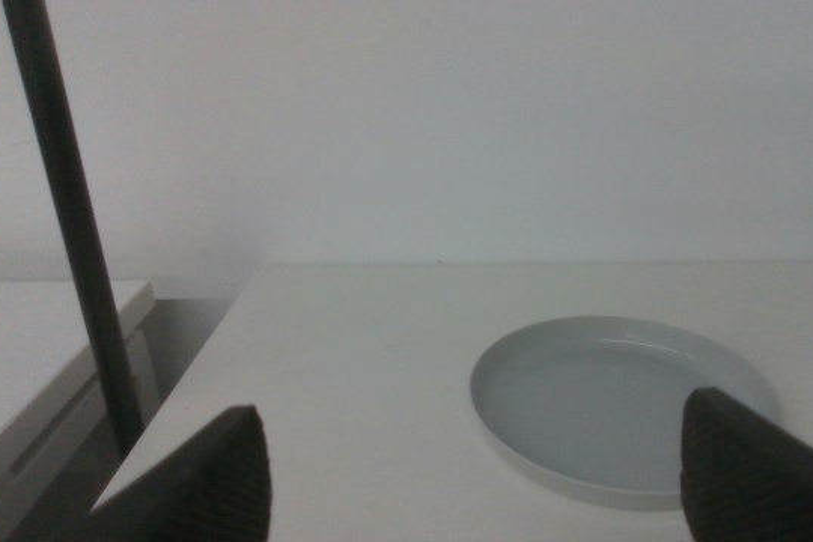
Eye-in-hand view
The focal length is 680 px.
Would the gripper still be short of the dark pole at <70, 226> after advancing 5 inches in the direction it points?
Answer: yes
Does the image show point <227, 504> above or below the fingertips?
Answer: below
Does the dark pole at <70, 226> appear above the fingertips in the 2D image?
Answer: yes
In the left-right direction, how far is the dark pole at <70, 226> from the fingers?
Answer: 0.225 metres to the left
